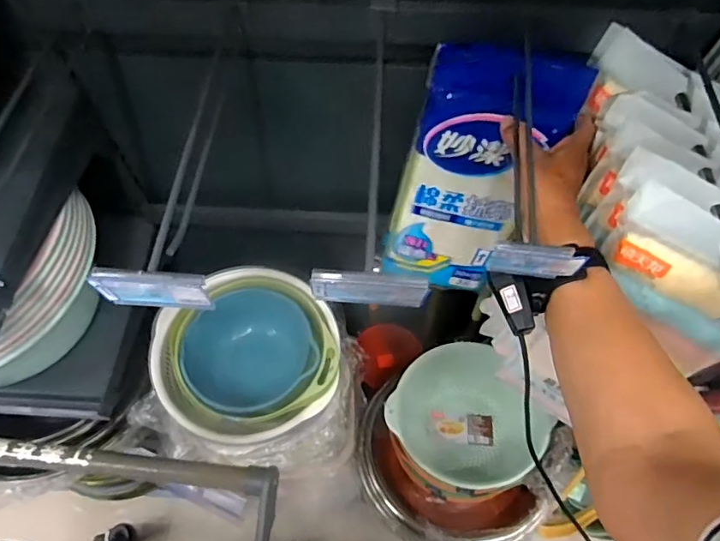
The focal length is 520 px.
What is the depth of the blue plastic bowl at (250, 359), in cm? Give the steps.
Edges: (179, 351), (321, 351)
Real size ≈ 24.3 cm
Size in the image = 321 − 179 = 142 px
Depth = focal length × real size ÷ size in the image = 520 × 24.3 ÷ 142 = 89.0 cm
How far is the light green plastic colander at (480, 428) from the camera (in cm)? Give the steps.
Edges: (413, 361), (522, 482)
Real size ≈ 29.7 cm
Size in the image = √((522 − 413)² + (482 − 361)²) = 163 px
Depth = focal length × real size ÷ size in the image = 520 × 29.7 ÷ 163 = 94.7 cm
